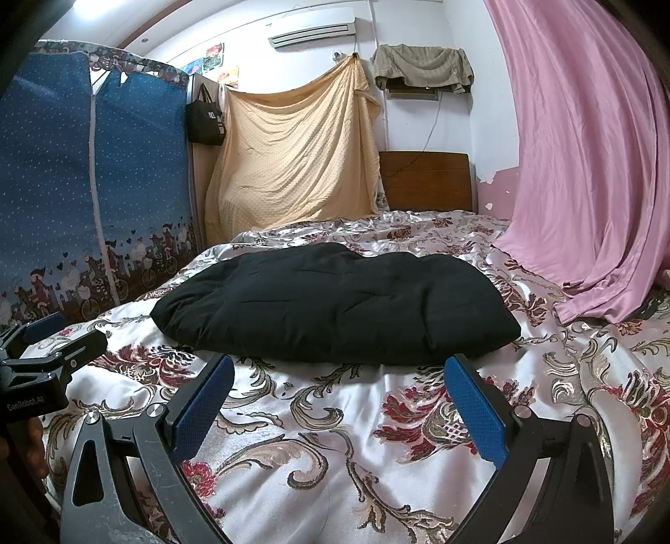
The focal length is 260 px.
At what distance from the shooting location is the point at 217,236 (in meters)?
1.563

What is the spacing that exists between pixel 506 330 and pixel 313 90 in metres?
2.115

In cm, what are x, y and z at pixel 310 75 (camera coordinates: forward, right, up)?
(164.6, -22.2, 174.0)

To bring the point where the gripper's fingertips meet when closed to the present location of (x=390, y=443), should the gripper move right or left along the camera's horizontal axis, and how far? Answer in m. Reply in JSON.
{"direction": "right", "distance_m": 0.045}

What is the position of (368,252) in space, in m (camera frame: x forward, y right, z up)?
(0.829, 0.103, 0.097)

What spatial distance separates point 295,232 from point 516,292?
3.038 feet

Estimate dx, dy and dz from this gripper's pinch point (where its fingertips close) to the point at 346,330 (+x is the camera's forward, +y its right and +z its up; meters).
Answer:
(0.155, 0.010, -0.016)

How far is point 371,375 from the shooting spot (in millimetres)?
302

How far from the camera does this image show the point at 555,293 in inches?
16.24

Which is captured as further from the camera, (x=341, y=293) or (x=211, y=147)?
(x=211, y=147)

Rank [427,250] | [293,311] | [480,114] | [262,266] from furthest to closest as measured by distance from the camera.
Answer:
[480,114]
[427,250]
[262,266]
[293,311]

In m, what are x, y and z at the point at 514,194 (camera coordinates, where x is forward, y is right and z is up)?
(1.169, 1.025, 0.512)

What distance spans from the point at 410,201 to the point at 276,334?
1.777 meters

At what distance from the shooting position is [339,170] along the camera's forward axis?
1.558 m

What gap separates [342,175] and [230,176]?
748mm

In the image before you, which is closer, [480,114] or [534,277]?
[534,277]

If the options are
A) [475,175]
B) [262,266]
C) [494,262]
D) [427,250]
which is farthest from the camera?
[475,175]

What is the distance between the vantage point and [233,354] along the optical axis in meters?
0.327

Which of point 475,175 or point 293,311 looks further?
point 475,175

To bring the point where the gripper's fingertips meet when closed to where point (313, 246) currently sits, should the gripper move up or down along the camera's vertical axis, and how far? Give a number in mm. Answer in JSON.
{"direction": "up", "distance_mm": 105}

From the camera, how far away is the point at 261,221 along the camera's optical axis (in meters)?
1.466

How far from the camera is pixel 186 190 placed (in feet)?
4.341

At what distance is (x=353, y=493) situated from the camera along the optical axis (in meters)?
0.107

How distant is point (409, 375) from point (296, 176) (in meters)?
1.535

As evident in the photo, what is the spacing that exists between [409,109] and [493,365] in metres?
2.089

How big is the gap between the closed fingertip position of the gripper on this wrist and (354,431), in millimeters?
138

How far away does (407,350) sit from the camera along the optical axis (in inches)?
10.64
